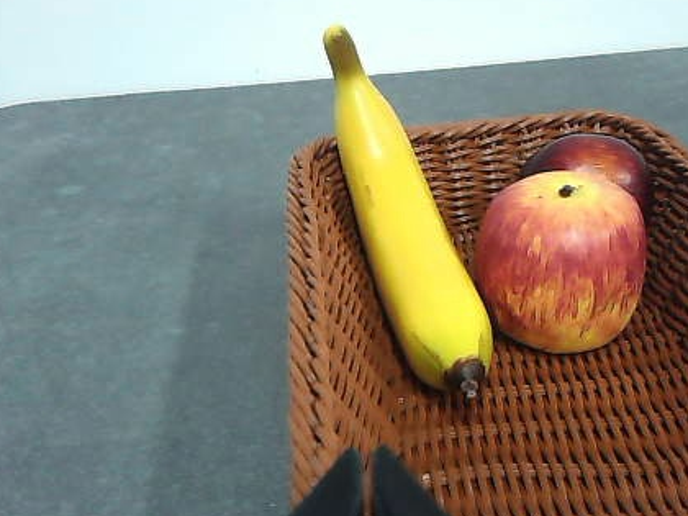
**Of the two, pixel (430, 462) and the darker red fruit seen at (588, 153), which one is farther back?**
the darker red fruit seen at (588, 153)

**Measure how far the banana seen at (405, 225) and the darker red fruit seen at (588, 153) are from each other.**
9.5 cm

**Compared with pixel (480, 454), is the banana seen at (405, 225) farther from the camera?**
yes

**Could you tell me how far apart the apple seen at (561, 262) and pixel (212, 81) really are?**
50.0 cm

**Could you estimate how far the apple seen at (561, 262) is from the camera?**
28.6 cm

